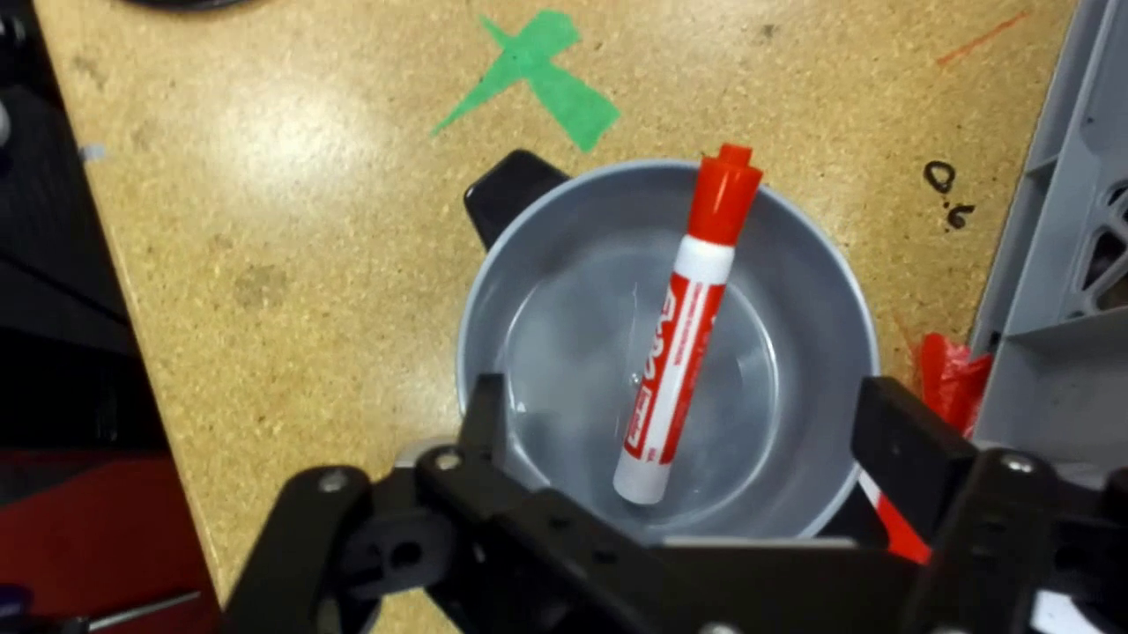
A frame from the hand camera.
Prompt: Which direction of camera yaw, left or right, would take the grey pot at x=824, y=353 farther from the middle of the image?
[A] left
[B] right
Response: A

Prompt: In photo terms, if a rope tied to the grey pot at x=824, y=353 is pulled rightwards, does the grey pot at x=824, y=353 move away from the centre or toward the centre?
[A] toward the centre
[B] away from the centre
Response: B

